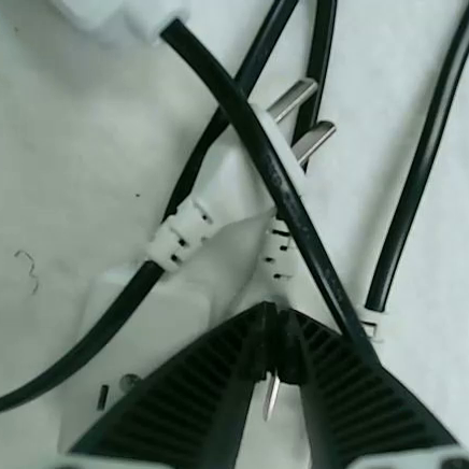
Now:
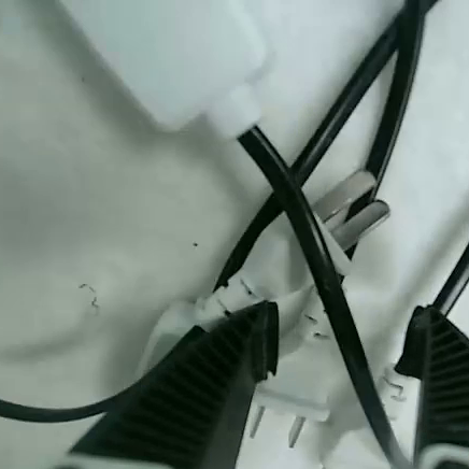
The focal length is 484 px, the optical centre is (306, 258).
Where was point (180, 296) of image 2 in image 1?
[125, 256]
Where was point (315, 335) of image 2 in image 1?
[276, 276]
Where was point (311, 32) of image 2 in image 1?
out of view
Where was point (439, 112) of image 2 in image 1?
[364, 25]
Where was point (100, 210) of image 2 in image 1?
[34, 165]
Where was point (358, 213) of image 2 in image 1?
[300, 135]
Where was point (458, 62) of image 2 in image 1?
out of view
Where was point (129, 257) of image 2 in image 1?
[67, 216]
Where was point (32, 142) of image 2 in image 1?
out of view
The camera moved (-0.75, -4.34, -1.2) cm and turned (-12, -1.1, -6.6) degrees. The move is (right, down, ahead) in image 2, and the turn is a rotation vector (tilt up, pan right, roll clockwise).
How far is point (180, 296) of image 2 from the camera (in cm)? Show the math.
Same point in image 1: (125, 256)
Lens distortion: small
Corrected for the turn = (125, 256) rotated by (12, 1.1, 6.6) degrees = (138, 133)
Shift in y = 133 - 296 = -163 px
Pixels from centre = 133 - 258 = -125 px
Depth = (focal length * move down - pixels from centre * move ahead) / shift = (484 * (-4.34) - (-125) * (-1.2)) / (-163) = (-2100.56 - 150) / (-163) = -2250.56 / (-163) = 13.8 cm
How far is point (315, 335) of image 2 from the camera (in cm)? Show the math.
Same point in image 1: (276, 276)
Lens distortion: small
Corrected for the turn = (276, 276) rotated by (12, 1.1, 6.6) degrees = (289, 171)
Shift in y = 171 - 335 = -164 px
Pixels from centre = 171 - 258 = -87 px
Depth = (focal length * move down - pixels from centre * move ahead) / shift = (484 * (-4.34) - (-87) * (-1.2)) / (-164) = (-2100.56 - 104.4) / (-164) = -2204.96 / (-164) = 13.4 cm
